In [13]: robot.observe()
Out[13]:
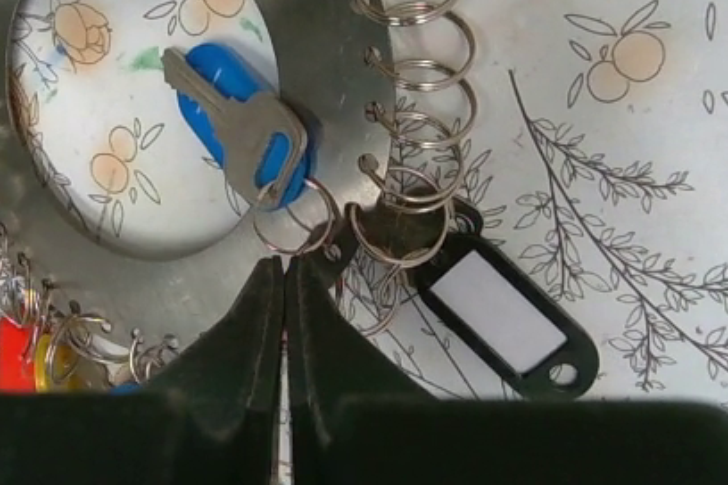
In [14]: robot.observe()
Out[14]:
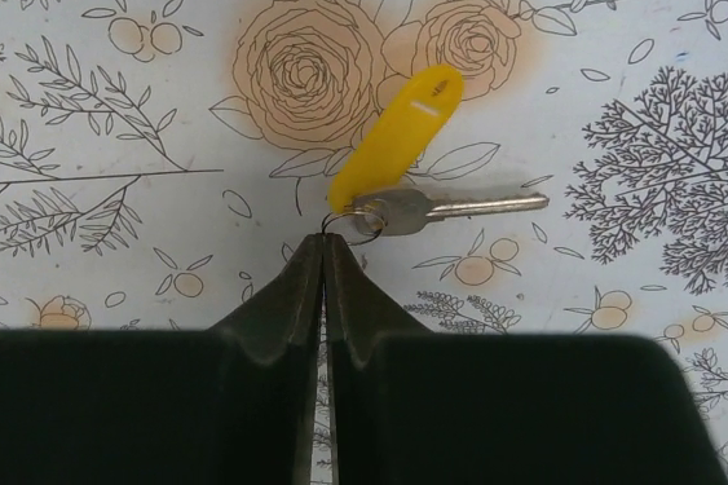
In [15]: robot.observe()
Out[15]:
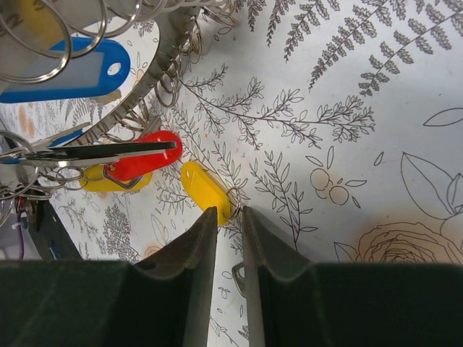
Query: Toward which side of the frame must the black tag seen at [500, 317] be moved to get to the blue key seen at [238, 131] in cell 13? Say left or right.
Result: left
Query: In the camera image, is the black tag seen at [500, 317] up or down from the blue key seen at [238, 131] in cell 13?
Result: down
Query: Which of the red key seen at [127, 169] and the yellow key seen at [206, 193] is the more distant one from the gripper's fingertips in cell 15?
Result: red key
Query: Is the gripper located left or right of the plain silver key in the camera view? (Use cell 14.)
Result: left
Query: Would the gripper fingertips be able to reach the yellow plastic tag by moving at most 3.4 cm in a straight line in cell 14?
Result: no
